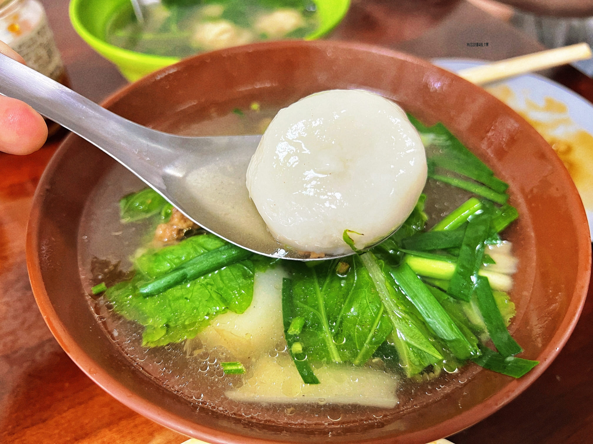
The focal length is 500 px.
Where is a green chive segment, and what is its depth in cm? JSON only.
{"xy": [294, 337], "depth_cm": 15.4}
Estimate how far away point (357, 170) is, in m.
0.147
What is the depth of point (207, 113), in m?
0.206
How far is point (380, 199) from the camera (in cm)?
14.7
